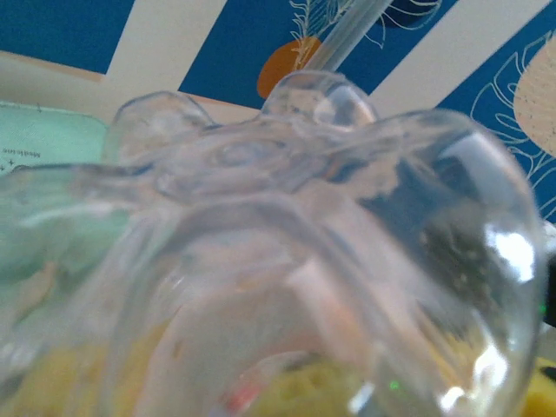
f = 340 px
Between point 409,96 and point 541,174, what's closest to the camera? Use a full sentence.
Of point 409,96 and point 541,174, the shallower in depth is point 541,174.
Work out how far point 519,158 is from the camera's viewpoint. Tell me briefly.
The camera is separated from point 519,158 by 53.9cm.
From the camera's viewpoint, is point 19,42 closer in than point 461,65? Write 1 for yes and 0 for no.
1
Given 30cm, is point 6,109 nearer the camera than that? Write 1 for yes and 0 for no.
0
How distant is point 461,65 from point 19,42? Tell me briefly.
The straight-line distance between point 19,42 and point 461,65 is 65.3cm.
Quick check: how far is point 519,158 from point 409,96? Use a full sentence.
A straight line from point 519,158 to point 409,96 would be 21.4cm long.
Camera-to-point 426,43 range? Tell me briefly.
In camera coordinates, point 426,43 has a depth of 61.2cm.
